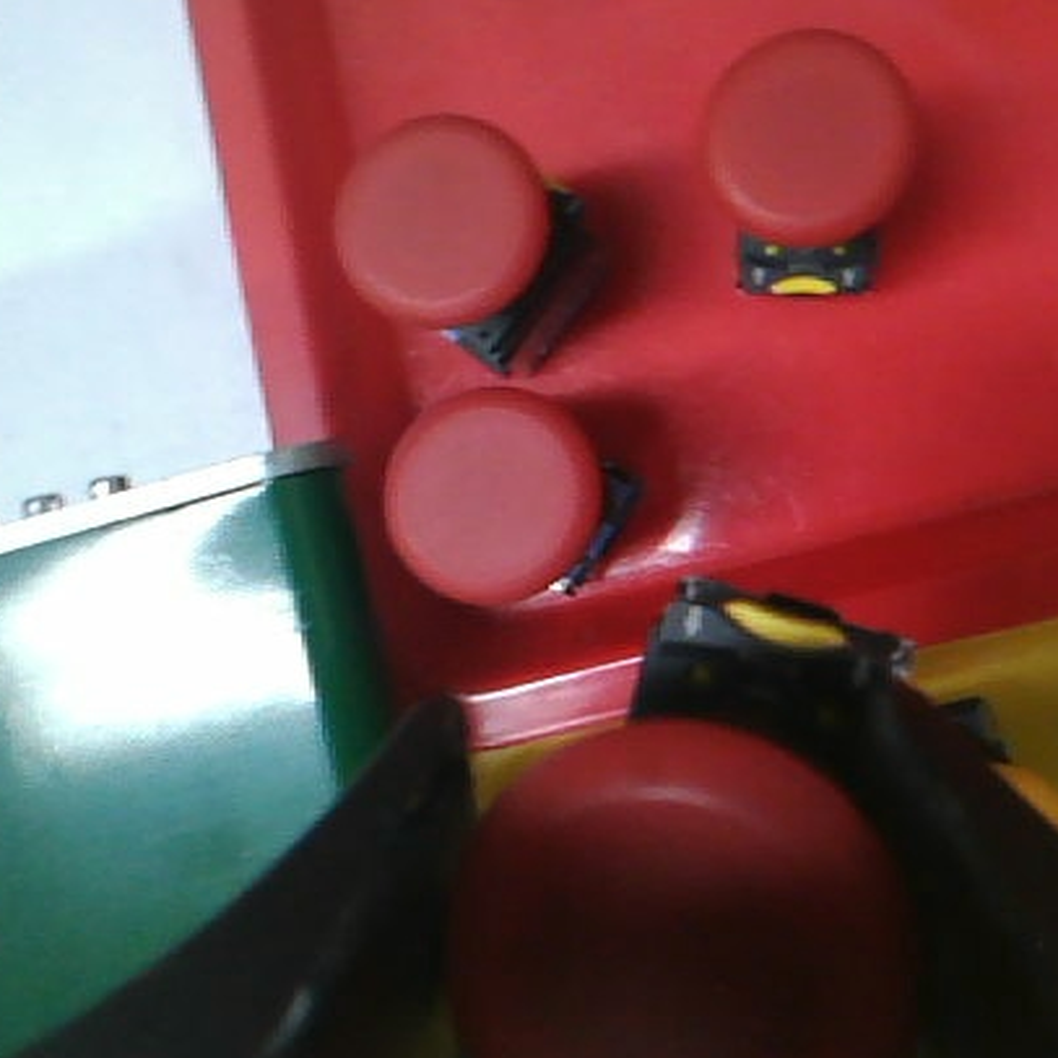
How much jaw opening does the red button @ (809, 126) require? I need it in mm.

36 mm

What depth does the camera see the red button @ (809, 126) at? I need it in mm.

225 mm

